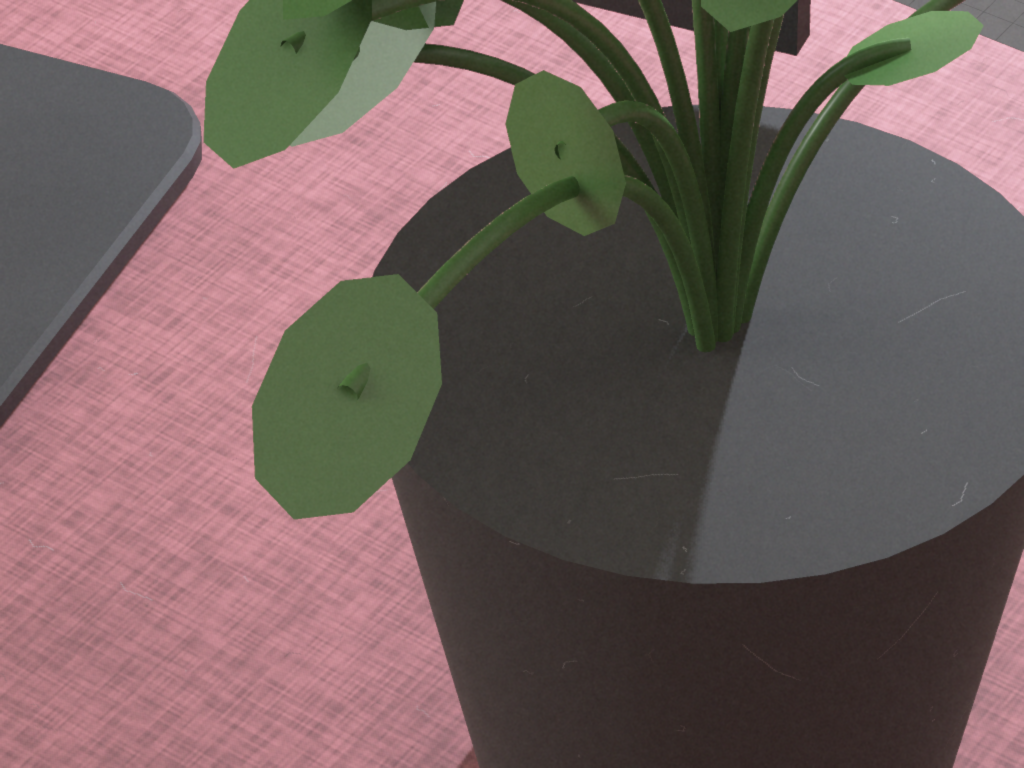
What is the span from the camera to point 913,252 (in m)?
0.855

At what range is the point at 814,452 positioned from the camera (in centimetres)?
81.1

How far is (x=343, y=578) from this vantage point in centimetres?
97.7

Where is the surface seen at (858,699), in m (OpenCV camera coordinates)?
(0.070, 0.064, 0.825)

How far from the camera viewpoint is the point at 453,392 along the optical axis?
827 mm

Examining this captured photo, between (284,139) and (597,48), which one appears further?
(597,48)

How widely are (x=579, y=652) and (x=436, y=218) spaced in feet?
0.354

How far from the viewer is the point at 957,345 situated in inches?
32.80

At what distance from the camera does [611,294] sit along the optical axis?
0.848m

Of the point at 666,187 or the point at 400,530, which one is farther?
the point at 400,530

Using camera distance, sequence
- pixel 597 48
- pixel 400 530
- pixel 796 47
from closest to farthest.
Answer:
pixel 597 48 → pixel 796 47 → pixel 400 530

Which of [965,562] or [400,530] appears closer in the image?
[965,562]

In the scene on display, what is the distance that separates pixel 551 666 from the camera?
82.4 centimetres

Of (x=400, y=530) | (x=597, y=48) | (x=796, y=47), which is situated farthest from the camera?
(x=400, y=530)

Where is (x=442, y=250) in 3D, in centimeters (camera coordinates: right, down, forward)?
(-1.5, -2.8, 86.0)

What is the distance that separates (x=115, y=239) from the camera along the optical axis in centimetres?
105.8

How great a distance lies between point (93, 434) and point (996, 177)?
25.1 centimetres

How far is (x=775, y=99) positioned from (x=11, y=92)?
208mm

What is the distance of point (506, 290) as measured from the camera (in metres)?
0.850

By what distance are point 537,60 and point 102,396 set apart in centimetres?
17.4

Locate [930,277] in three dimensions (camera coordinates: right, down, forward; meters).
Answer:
(0.087, -0.022, 0.849)

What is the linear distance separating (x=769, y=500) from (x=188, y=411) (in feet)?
0.849

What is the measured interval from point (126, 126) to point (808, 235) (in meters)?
0.288
